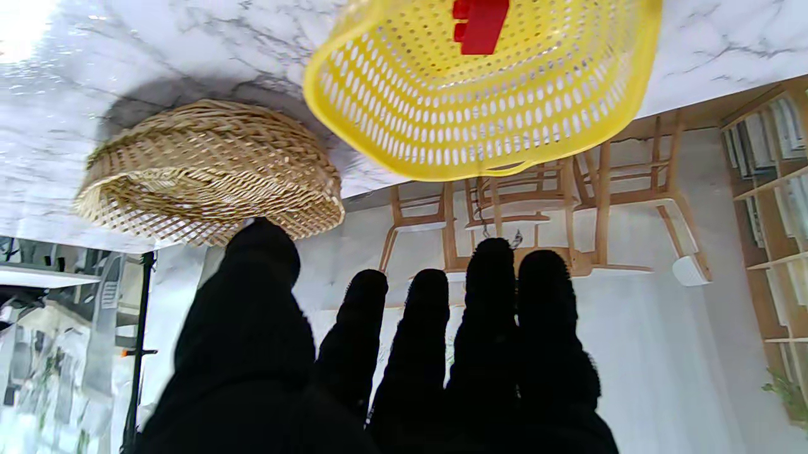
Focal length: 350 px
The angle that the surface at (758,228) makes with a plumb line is 3°.
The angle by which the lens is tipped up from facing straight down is 74°.
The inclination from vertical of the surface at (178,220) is 28°.
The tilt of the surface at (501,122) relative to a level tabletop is 70°.
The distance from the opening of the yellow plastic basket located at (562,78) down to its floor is 66 millimeters.
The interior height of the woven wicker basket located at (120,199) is 62 millimeters.
